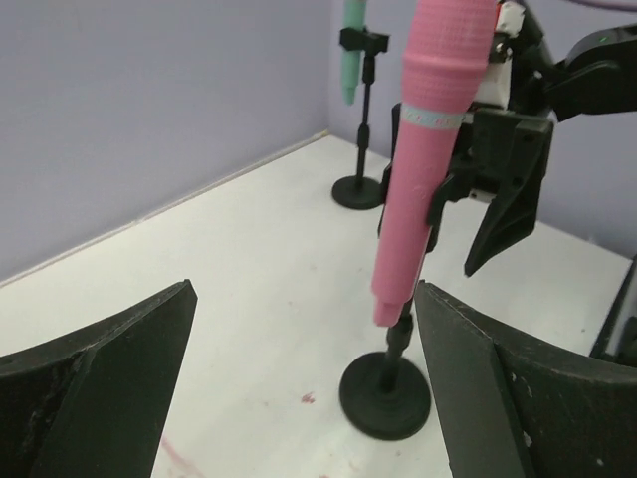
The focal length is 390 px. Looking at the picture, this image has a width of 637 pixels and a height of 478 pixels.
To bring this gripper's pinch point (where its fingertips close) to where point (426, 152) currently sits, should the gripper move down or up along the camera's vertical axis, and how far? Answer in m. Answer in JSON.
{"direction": "up", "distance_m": 0.071}

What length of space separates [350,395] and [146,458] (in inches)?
14.85

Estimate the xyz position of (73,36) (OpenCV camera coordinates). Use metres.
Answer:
(-0.345, -0.289, 0.537)

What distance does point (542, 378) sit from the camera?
0.212 ft

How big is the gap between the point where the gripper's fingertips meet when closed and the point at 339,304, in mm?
439

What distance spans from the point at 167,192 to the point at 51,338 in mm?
340

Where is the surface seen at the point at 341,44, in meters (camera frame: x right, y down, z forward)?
(0.035, -0.331, 0.644)

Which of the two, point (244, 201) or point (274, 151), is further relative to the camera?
point (274, 151)

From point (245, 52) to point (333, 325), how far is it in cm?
55.5

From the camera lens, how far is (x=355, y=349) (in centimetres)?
52.3

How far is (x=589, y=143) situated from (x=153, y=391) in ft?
2.59

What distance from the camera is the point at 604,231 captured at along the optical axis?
72.1 cm

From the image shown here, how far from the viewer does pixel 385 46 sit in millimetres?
615

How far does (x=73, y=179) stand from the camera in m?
0.62

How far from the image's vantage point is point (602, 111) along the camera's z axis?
1.044 ft

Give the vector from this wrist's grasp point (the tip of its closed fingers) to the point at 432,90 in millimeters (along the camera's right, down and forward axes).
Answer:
(65, -99, 54)

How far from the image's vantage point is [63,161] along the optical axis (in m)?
0.60

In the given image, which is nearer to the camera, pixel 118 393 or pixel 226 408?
pixel 118 393

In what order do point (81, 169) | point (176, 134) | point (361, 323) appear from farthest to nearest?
1. point (176, 134)
2. point (81, 169)
3. point (361, 323)

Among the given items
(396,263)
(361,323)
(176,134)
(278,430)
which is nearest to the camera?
(396,263)

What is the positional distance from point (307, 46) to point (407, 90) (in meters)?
0.75

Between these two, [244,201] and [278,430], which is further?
[244,201]

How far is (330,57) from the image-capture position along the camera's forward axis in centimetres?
94.0

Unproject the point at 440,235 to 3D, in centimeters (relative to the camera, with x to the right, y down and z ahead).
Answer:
(21.8, -1.5, 71.3)

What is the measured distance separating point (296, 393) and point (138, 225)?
44.6 centimetres

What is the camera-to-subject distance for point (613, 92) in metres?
0.30

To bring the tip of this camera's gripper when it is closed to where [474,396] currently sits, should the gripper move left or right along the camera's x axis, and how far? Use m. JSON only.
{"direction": "right", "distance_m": 0.043}
